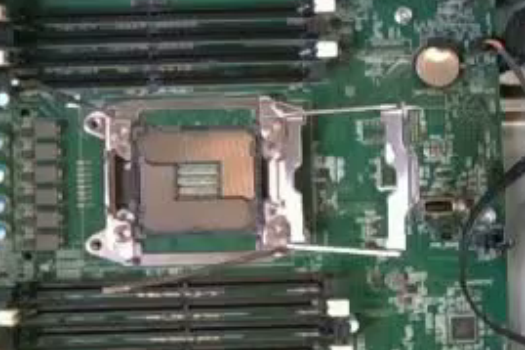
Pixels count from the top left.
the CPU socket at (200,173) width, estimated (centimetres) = 9
